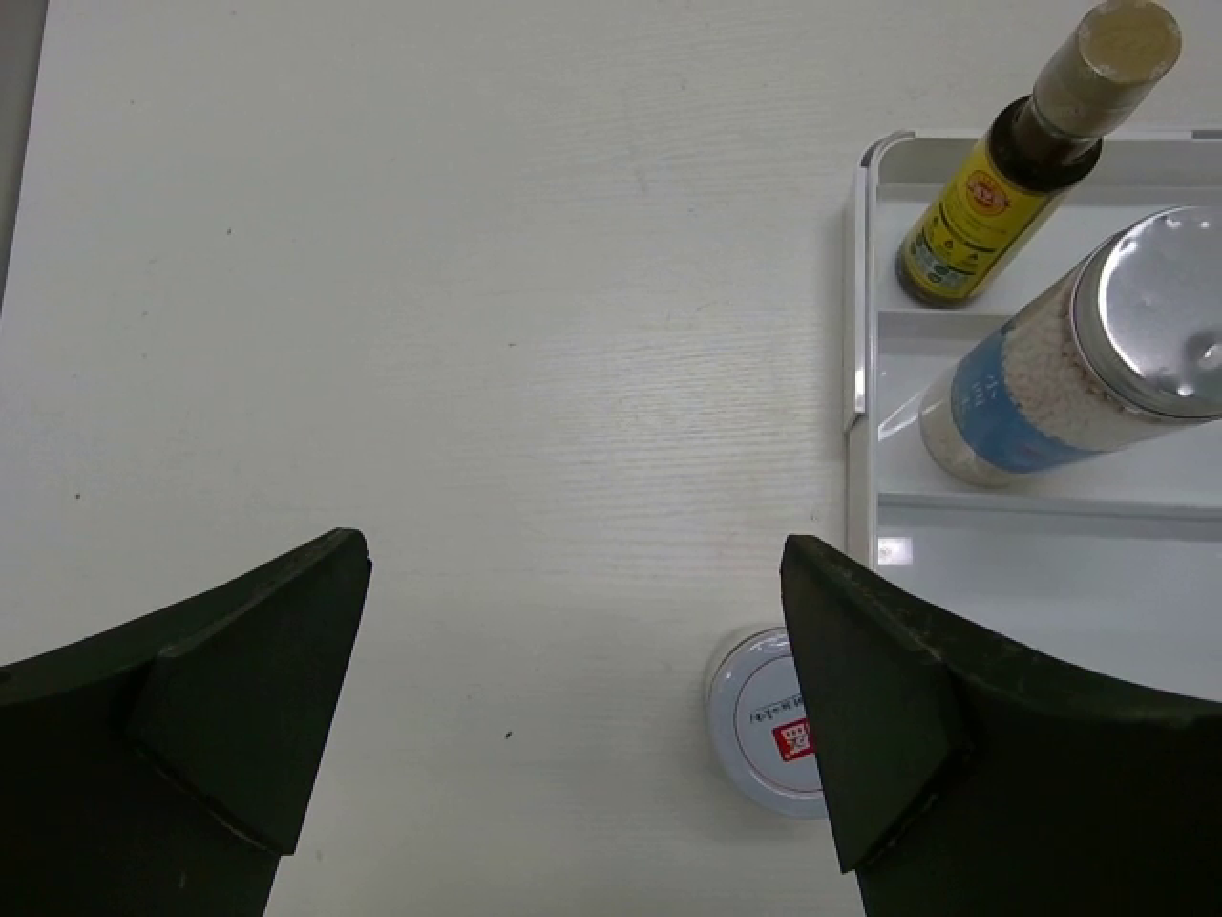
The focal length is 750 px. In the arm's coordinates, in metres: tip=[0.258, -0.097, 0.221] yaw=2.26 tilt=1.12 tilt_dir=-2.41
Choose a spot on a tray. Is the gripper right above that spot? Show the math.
Tray: pixel (1093, 564)
Spot straight below the gripper: (621, 603)
Gap right in the picture ≈ 0.210 m
Gap up in the picture ≈ 0.016 m
Picture right, in the arm's axes = (cos(yaw), sin(yaw)) = (cos(2.26), sin(2.26)) = (-0.636, 0.772)
Picture up, in the arm's axes = (-sin(yaw), cos(yaw)) = (-0.772, -0.636)
Move = gap right × picture right + gap up × picture up = 0.210 × (-0.636, 0.772) + 0.016 × (-0.772, -0.636) = (-0.146, 0.152) m
Target = tip + move = (0.258, -0.097) + (-0.146, 0.152) = (0.112, 0.055) m
Distance to move = √((-0.146)² + 0.152²) = 0.211 m
Lined up (within 0.02 m)? 0.211 ≥ 0.02, so no
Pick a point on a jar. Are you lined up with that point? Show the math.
Jar: pixel (1104, 363)
Spot straight below the gripper: (621, 603)
Gap right in the picture ≈ 0.140 m
Gap up in the picture ≈ 0.056 m
Picture right, in the arm's axes = (cos(yaw), sin(yaw)) = (cos(2.26), sin(2.26)) = (-0.636, 0.772)
Picture up, in the arm's axes = (-sin(yaw), cos(yaw)) = (-0.772, -0.636)
Move = gap right × picture right + gap up × picture up = 0.140 × (-0.636, 0.772) + 0.056 × (-0.772, -0.636) = (-0.132, 0.072) m
Target = tip + move = (0.258, -0.097) + (-0.132, 0.072) = (0.126, -0.025) m
Distance to move = √((-0.132)² + 0.072²) = 0.150 m
Lined up (within 0.02 m)? 0.150 ≥ 0.02, so no
